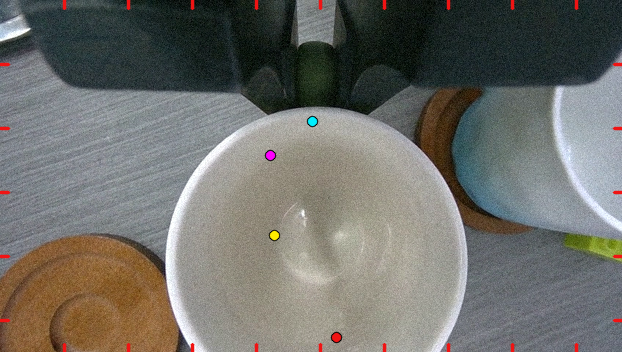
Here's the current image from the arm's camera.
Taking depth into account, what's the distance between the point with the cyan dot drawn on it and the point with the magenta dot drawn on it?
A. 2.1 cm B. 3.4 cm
A
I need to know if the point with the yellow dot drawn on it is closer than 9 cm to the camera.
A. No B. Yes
A
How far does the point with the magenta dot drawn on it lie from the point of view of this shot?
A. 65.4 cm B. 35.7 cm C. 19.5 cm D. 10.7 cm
D
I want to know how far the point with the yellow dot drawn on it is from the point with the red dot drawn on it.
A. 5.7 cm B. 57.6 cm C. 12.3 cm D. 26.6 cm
A
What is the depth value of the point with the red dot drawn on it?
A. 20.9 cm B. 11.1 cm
B
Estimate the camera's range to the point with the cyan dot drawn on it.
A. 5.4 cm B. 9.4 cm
B
